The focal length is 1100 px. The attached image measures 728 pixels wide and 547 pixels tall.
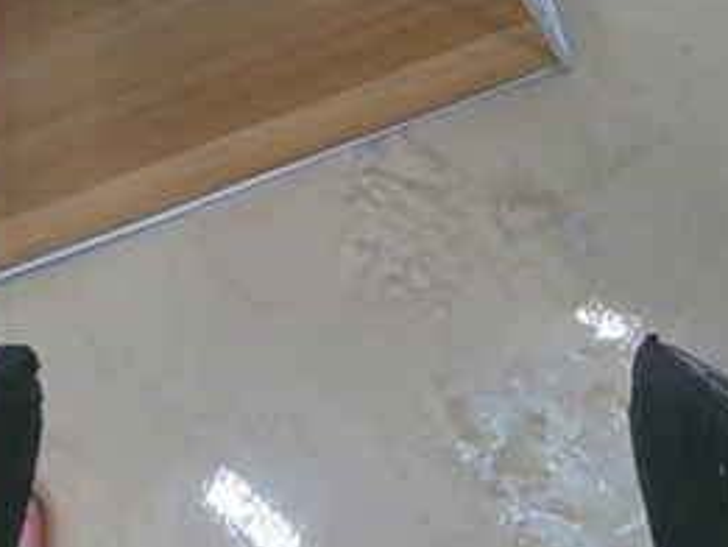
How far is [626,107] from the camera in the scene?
0.44m

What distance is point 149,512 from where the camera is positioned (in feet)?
1.57

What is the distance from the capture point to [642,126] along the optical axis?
17.18 inches

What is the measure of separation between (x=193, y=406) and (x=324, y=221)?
0.325ft

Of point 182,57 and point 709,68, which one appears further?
point 182,57

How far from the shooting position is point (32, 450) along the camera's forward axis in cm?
14.4

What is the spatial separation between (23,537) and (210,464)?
94 mm

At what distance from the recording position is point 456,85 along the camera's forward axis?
0.46 meters

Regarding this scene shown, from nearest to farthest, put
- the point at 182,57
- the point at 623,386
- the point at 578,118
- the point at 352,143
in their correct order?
the point at 623,386 → the point at 578,118 → the point at 352,143 → the point at 182,57

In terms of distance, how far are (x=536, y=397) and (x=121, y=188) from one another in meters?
0.22

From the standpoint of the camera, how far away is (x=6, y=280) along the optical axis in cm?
53.8

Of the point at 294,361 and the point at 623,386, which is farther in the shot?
the point at 294,361

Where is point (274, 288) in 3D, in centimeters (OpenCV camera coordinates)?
(-3.9, 0.6, 48.1)

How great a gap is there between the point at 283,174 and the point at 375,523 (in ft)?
0.52

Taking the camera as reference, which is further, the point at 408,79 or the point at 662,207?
the point at 408,79

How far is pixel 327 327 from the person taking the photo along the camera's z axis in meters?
0.47

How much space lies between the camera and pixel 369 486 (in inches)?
17.49

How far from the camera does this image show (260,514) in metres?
0.46

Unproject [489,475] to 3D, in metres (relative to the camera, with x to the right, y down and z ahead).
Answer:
(0.048, 0.077, 0.427)

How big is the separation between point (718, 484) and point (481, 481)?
1.043 ft

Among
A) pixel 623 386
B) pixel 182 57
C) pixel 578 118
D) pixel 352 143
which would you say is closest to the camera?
pixel 623 386

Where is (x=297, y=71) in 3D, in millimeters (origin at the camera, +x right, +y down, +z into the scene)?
(-30, -90, 487)

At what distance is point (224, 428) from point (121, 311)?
0.08m
